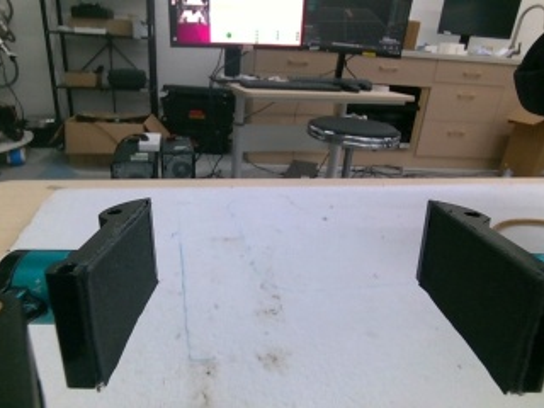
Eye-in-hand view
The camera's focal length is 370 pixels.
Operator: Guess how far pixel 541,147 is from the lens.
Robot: Close to 2.57 m.
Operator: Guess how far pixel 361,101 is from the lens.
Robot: Close to 1.59 m.
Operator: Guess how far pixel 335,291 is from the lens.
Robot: Close to 0.26 m.
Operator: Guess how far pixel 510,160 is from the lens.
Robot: Close to 2.83 m.
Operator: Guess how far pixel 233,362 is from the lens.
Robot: Close to 0.20 m.
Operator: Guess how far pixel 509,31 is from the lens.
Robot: Close to 2.97 m.
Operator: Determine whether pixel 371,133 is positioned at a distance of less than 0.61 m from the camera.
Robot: no
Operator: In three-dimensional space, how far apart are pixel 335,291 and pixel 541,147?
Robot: It comes to 2.94 m.
